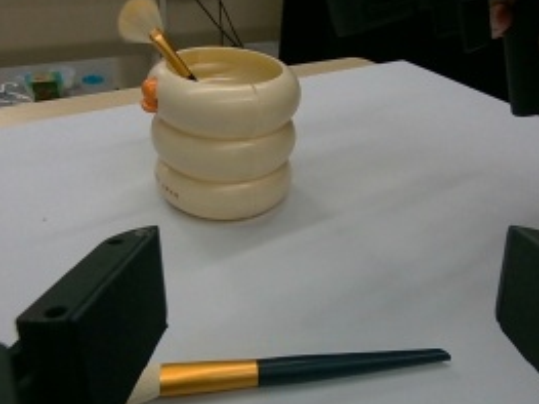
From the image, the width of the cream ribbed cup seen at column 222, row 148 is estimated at 3.7 inches.
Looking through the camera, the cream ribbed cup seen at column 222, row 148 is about 11.1 inches away.
